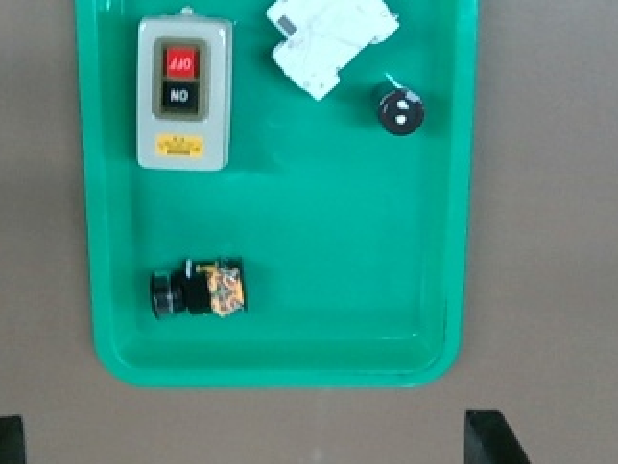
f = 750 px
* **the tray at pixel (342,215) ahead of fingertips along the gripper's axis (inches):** 15.0
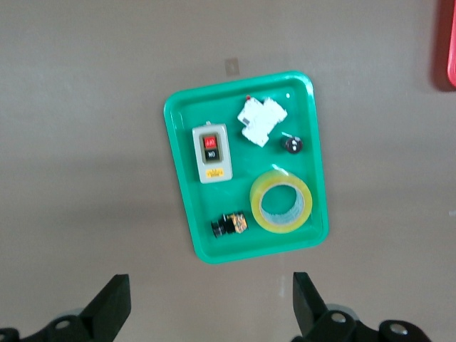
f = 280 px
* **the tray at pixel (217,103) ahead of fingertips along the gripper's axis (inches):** 13.9
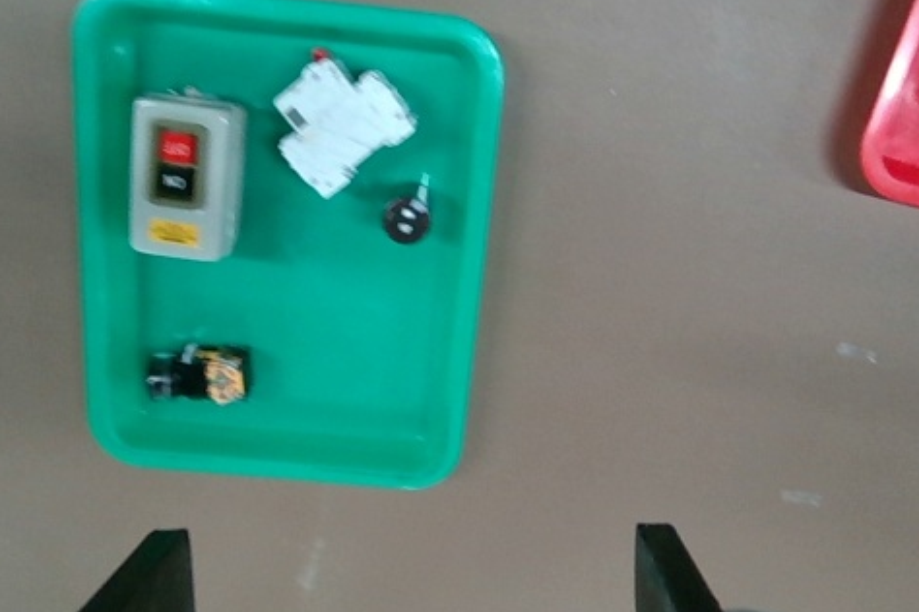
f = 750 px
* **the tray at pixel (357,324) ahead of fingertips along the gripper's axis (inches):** 14.8
